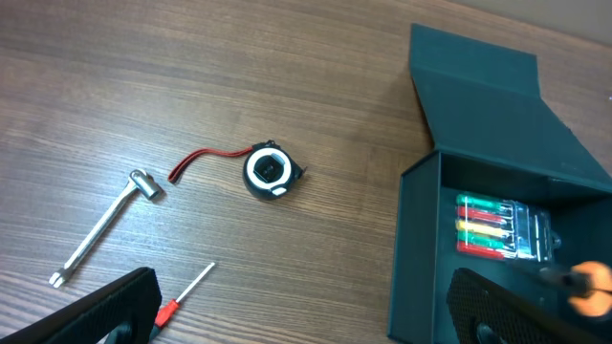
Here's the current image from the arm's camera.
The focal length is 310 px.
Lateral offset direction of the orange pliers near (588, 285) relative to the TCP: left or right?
Hmm, right.
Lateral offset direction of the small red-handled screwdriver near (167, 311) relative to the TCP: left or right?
Hmm, left.
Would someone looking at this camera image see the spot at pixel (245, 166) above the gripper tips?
Yep.
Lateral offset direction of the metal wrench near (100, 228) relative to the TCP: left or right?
Hmm, left.
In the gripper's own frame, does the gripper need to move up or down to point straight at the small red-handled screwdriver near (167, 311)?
You'd move down.
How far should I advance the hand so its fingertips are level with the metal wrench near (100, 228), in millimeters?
Still 180 mm.
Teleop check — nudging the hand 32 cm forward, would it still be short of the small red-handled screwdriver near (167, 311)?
Nope.
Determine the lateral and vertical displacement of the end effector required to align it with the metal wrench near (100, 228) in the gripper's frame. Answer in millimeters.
It's 205 mm left and 113 mm down.
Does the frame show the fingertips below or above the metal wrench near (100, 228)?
The fingertips appear below the metal wrench near (100, 228) in the frame.
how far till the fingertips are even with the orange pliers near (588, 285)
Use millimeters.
Around 93 mm to go.
